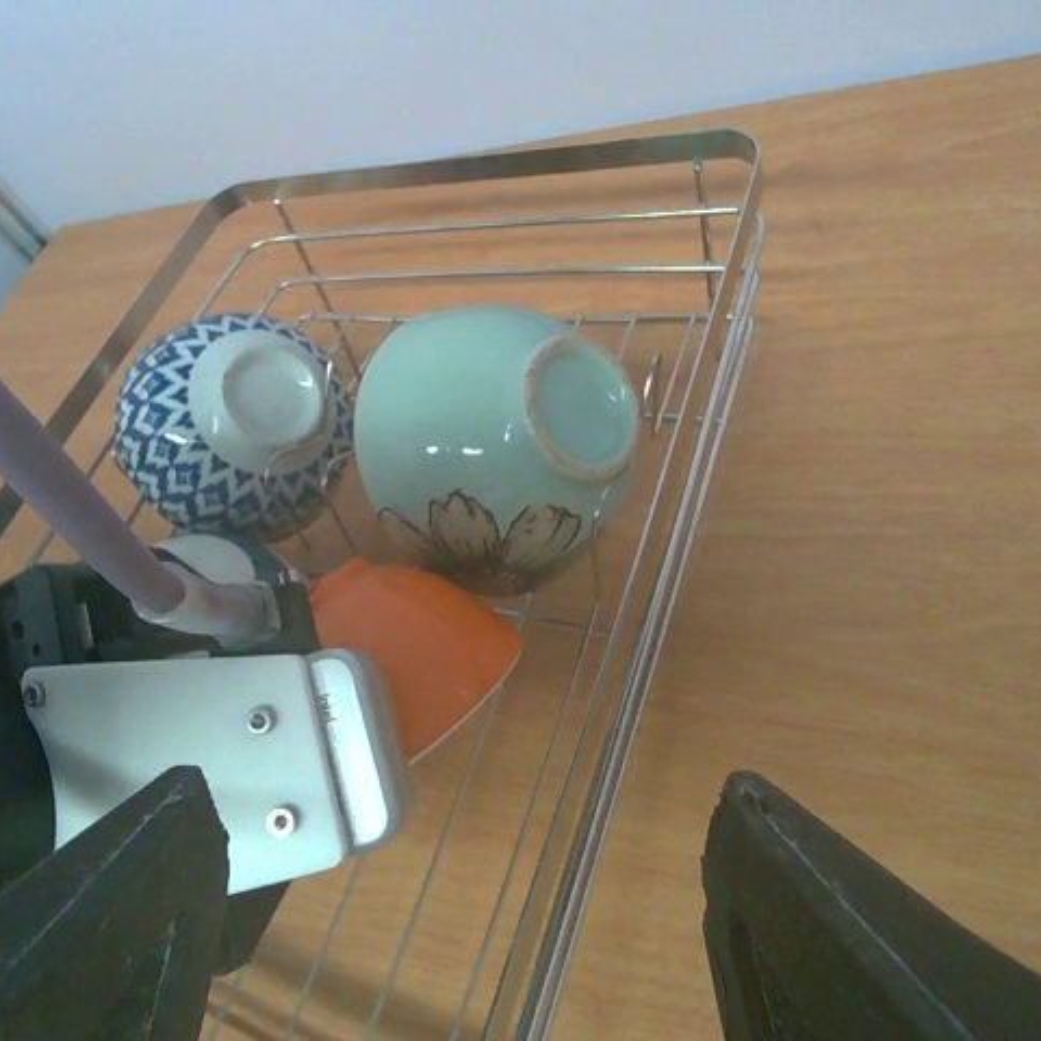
Looking at this image, is the green bowl at (478, 445) too wide for a gripper whose fingers open to 0.053 metres? yes
Which way, left or right, should the green bowl at (478, 445) be dragged across the image to reach the blue-patterned bowl at (207, 434)? left
